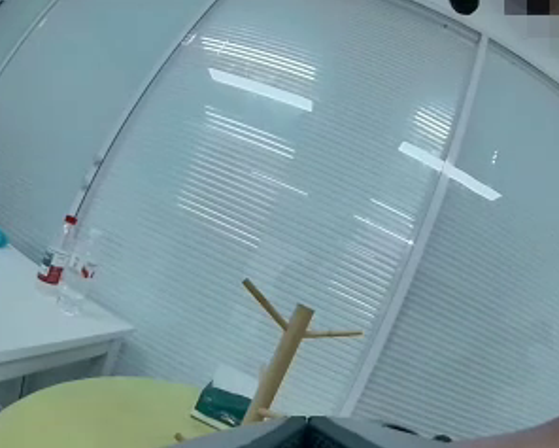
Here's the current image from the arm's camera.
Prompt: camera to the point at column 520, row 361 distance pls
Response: Roughly 703 millimeters.

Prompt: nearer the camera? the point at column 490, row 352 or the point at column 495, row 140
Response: The point at column 490, row 352, it seems.

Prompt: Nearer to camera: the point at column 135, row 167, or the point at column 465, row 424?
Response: It looks like the point at column 465, row 424 is nearer.

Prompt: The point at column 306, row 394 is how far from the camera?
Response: Maybe 753 millimeters.

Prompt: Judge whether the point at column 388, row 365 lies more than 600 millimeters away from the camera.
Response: yes

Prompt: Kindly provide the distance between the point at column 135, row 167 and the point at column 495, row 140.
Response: About 1300 millimeters, straight-line.

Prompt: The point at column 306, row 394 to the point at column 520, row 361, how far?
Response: I'd say 753 millimeters.

